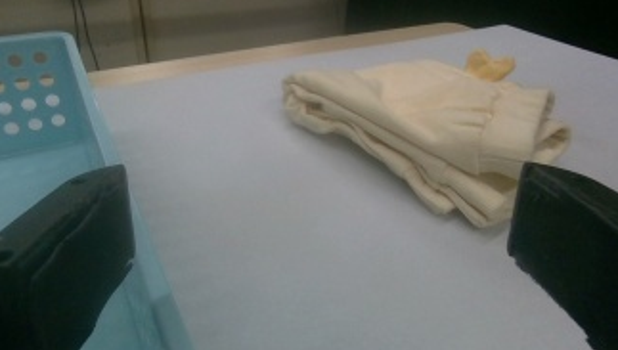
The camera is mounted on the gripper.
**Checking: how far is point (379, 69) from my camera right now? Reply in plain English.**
Point (379, 69) sits 402 mm from the camera.

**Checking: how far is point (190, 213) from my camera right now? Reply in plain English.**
Point (190, 213) sits 257 mm from the camera.

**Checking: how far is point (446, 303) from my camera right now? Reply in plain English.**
Point (446, 303) sits 219 mm from the camera.

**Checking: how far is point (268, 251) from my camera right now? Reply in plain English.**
Point (268, 251) sits 236 mm from the camera.

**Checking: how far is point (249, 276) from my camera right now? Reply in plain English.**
Point (249, 276) sits 221 mm from the camera.

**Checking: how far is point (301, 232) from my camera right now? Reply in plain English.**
Point (301, 232) sits 251 mm from the camera.

